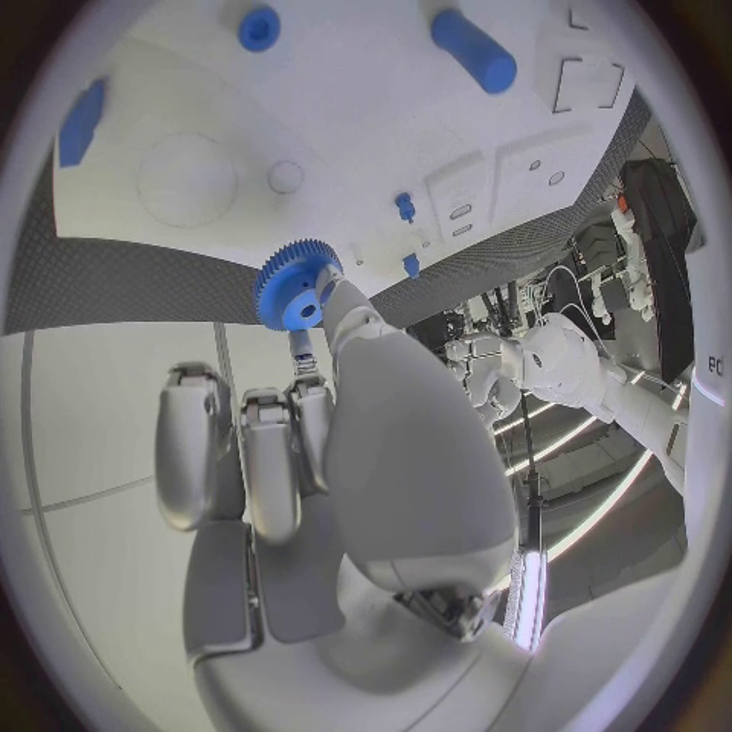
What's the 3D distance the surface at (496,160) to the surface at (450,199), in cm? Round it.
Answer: Approx. 5 cm
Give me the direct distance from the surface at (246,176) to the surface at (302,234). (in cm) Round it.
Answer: Approx. 7 cm
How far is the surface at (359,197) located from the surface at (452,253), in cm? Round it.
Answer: Approx. 19 cm
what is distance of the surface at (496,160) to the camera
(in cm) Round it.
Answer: Approx. 12 cm
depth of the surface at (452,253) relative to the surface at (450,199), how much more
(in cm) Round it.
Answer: Approx. 12 cm
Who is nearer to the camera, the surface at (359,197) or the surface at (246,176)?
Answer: The surface at (246,176)
